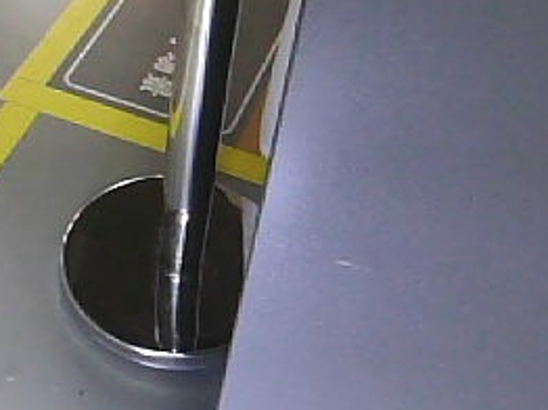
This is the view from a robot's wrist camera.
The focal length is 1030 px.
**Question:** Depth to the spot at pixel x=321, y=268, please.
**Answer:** 26 in

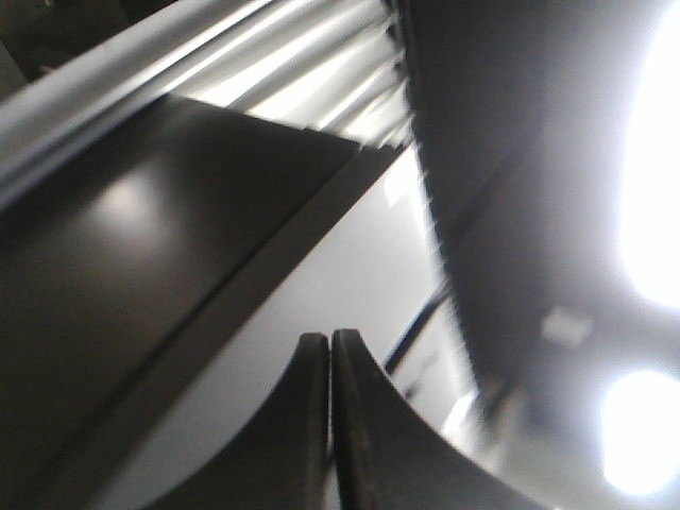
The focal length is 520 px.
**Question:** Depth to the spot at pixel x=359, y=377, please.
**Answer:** 4 in

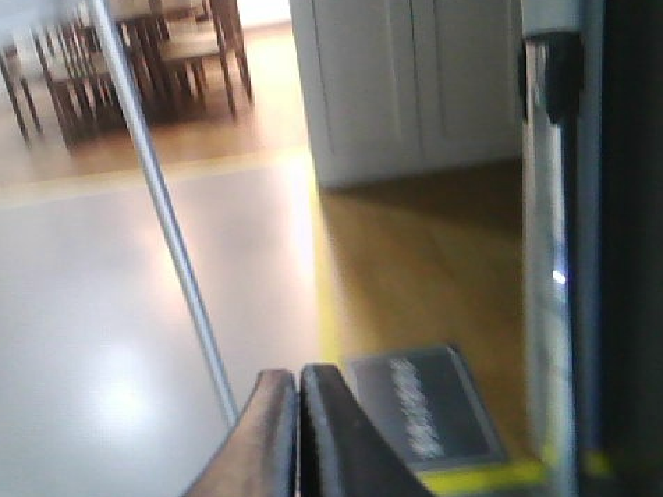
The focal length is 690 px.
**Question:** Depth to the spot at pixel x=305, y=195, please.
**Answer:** 116 in

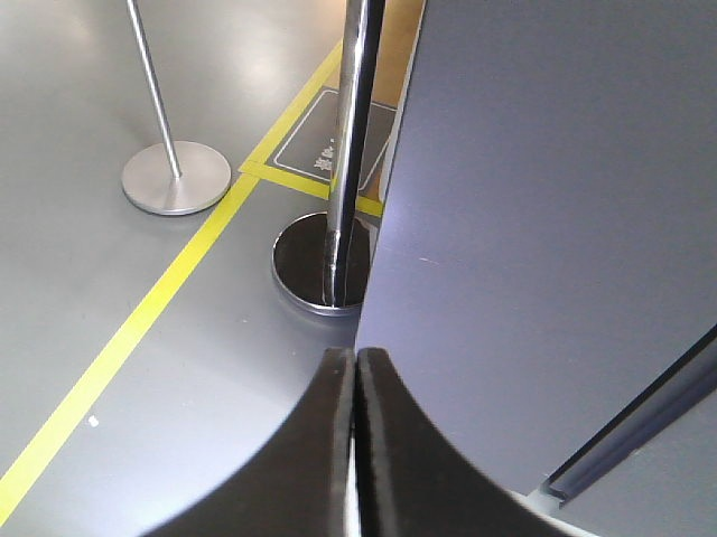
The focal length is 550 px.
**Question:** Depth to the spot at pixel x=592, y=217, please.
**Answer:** 21 in

